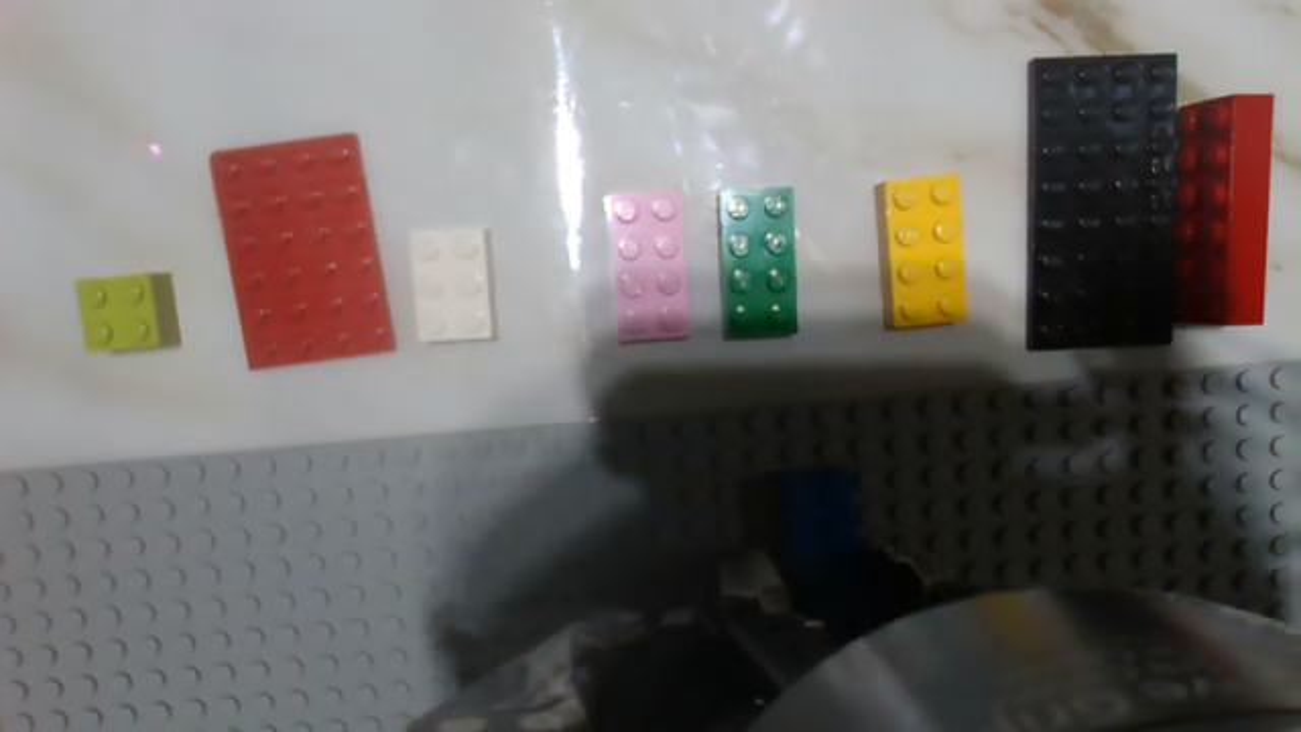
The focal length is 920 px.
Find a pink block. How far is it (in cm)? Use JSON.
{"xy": [643, 214], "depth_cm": 19.7}
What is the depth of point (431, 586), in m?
0.21
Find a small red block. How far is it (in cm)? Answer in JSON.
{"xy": [291, 184], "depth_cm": 19.8}
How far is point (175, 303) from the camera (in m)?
0.20
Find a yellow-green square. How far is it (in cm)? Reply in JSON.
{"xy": [129, 303], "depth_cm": 19.3}
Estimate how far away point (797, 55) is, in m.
0.20
